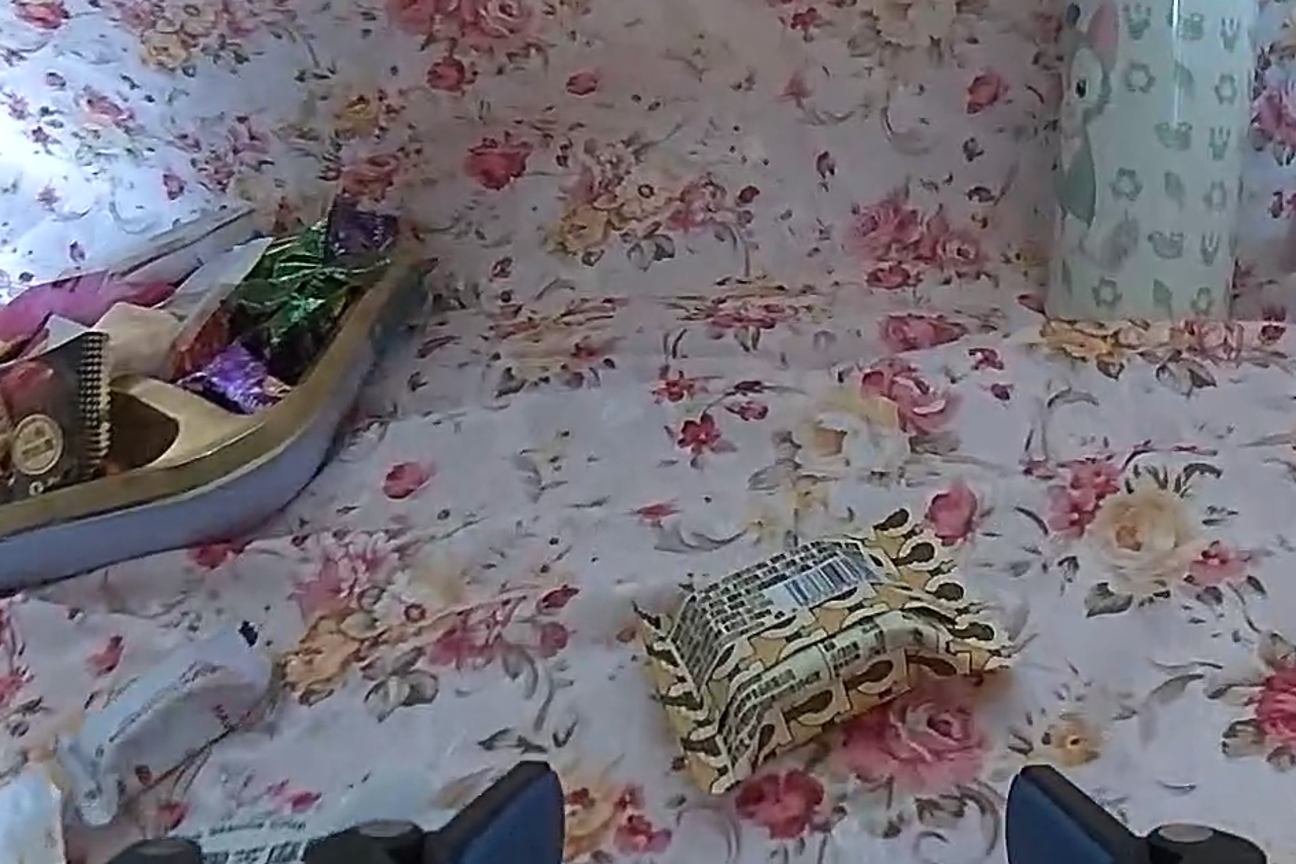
Input: Pushing it toward the image centre, which direction does the gold-rimmed tin at 82,525 go: right or left?
Output: right
Input: If you swept your gaze across the photo from one side edge to the other, which edge, right or left, should you start from to reach the gold-rimmed tin at 82,525 as early as possible?
Output: left
Input: Sweeping the gripper from the image's right edge toward its left edge, which object does it meet first, the pale green bottle at 1159,59 or the yellow-and-black packet at 823,649?
Output: the pale green bottle
Input: If a finger tracing straight across the picture must touch the yellow-and-black packet at 823,649 before the pale green bottle at 1159,59, does it start from the left or right?
Output: left
